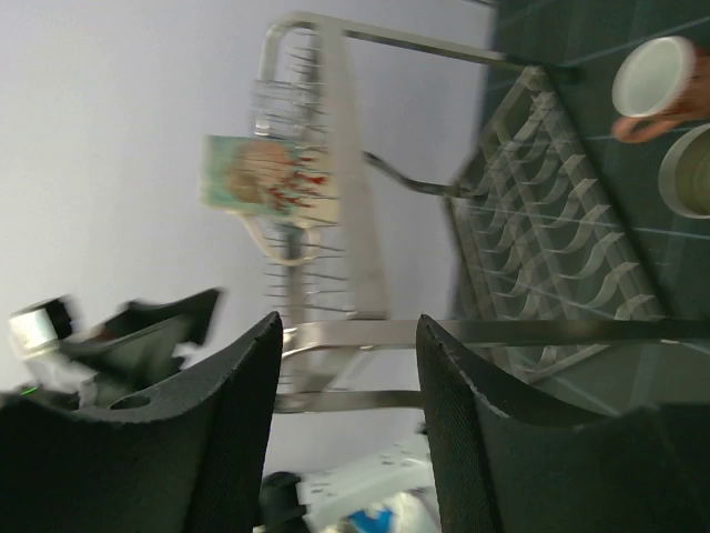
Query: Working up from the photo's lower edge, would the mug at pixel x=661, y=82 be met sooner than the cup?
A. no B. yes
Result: A.
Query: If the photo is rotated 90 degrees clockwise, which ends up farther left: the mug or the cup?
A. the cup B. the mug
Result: A.
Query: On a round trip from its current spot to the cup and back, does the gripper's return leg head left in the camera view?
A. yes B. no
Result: A.
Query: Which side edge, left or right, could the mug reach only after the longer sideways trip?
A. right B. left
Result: B.
